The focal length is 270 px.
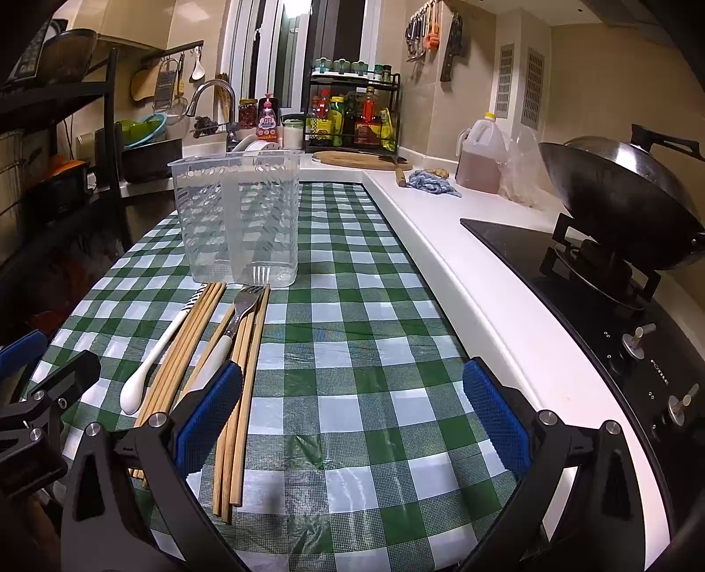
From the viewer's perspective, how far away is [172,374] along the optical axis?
0.185 meters

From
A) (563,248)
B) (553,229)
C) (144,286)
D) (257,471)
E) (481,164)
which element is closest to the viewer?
(257,471)

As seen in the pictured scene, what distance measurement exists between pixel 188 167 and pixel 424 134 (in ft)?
2.691

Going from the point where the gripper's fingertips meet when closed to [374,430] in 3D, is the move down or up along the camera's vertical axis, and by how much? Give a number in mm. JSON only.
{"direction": "down", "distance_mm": 66}

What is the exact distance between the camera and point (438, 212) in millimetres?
443

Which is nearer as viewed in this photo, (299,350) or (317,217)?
(299,350)

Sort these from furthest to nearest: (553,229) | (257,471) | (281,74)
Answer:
(281,74)
(553,229)
(257,471)

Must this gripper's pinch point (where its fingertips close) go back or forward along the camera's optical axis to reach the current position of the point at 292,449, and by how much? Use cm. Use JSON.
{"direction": "forward", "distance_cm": 2.8}

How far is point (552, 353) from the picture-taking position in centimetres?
17.2

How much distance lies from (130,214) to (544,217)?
50.97 inches

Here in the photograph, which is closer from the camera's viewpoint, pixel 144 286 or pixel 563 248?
pixel 144 286

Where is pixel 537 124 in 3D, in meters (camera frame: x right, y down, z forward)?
(0.610, -0.539, 0.611)

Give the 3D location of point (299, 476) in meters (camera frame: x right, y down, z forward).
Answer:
(-0.034, 0.121, 0.141)

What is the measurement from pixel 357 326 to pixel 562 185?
353mm

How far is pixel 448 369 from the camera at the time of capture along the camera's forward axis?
0.744ft

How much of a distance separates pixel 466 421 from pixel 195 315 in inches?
10.85

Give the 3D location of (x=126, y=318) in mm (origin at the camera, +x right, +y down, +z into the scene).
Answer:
(-262, 36, 230)

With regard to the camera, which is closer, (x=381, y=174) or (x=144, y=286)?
(x=144, y=286)

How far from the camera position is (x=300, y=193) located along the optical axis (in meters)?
0.649

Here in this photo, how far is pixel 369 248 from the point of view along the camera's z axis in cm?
41.6

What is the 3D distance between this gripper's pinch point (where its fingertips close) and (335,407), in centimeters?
8.2

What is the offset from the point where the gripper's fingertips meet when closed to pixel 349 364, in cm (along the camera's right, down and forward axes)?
(-0.4, 2.9, 9.7)

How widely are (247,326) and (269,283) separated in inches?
3.09

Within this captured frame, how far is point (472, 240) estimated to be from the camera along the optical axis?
34.8cm

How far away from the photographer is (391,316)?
0.284m

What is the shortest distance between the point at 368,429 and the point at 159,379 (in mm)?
178

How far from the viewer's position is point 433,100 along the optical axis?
2.294 ft
